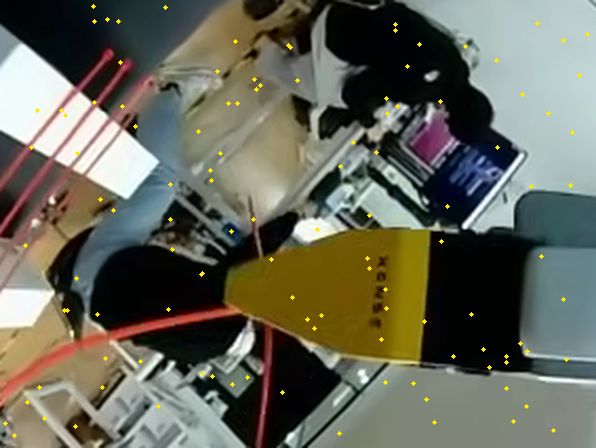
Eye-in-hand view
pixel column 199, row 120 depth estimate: 2.3 meters
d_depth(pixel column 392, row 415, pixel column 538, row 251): 4.6 meters
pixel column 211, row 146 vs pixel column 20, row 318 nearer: pixel column 20, row 318
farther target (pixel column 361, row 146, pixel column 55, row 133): pixel column 361, row 146
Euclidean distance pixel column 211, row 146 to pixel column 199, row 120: 0.3 meters
